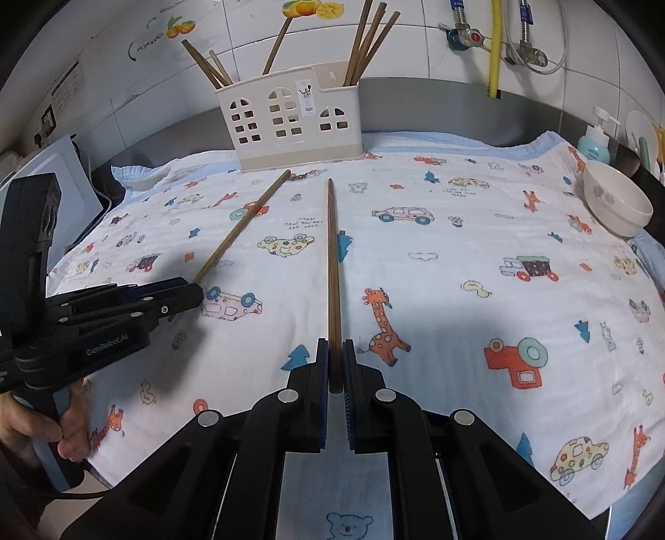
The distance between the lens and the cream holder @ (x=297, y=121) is 11.2 in.
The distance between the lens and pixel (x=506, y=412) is 3.8 in.
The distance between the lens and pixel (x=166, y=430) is 4.4 in.
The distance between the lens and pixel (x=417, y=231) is 7.9 in.
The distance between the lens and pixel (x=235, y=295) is 7.1 in.
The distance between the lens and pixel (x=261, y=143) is 12.4 in.
